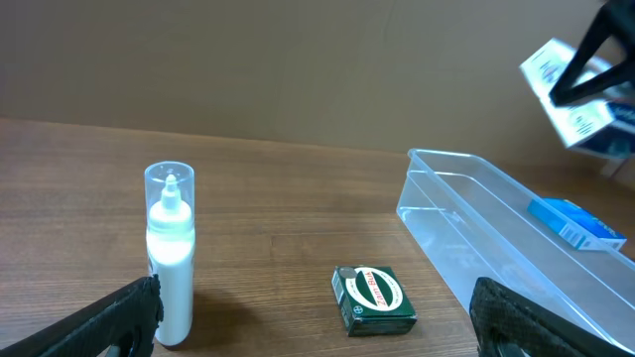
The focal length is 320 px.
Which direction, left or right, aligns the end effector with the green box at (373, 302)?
right
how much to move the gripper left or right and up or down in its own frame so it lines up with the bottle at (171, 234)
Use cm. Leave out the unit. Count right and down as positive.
-9.1, 4.6
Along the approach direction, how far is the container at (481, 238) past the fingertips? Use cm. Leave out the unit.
19.4
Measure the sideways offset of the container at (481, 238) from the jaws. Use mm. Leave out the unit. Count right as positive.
165
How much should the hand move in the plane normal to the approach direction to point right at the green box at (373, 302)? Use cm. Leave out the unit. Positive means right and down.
5.0, 15.7
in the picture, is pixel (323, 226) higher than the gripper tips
yes
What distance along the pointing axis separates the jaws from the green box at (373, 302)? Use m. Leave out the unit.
0.142
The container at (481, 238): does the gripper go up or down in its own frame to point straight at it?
down
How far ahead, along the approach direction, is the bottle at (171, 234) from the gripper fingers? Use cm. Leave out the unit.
9.3
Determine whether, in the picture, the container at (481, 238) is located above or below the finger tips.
above
